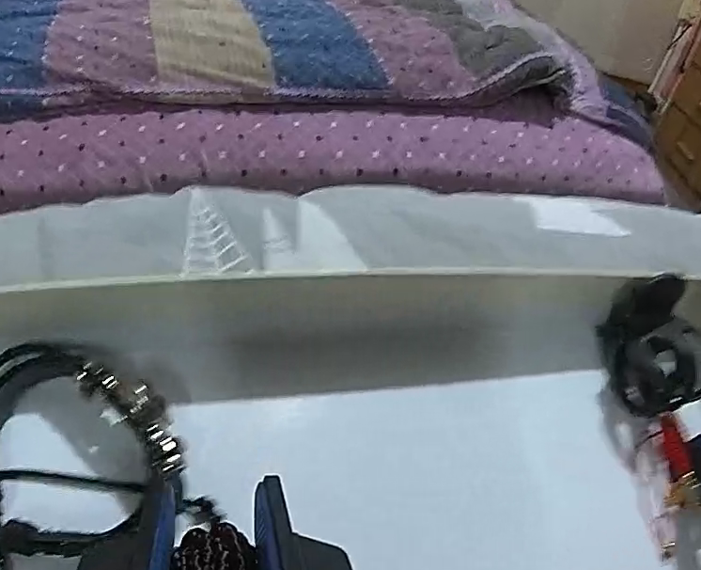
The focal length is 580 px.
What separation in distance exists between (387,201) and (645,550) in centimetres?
18.4

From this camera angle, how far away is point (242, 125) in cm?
75.2

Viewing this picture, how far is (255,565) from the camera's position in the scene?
10.9cm

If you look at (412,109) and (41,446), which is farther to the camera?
(412,109)

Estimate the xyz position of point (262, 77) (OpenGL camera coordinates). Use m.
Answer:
(-0.111, 0.291, -0.772)

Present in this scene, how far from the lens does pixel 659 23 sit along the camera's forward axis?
2.390 m

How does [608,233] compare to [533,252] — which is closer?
[533,252]

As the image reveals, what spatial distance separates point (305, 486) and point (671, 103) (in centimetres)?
250.4

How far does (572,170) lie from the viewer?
3.014 feet

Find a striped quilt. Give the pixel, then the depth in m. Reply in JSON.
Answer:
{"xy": [72, 10], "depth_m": 0.819}

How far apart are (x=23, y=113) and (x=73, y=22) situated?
0.730 ft

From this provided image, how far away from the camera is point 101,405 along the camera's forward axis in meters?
0.160

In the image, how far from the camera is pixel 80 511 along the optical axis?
13.9 centimetres

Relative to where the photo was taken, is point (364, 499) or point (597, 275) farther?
point (597, 275)

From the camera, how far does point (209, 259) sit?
0.207 meters

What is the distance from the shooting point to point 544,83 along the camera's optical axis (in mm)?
943

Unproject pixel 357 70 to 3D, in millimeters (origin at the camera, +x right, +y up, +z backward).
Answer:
(22, 315, -818)

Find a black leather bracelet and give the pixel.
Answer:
(63, 434)

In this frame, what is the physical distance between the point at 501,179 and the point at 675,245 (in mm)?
573

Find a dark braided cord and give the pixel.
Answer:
[209, 565]
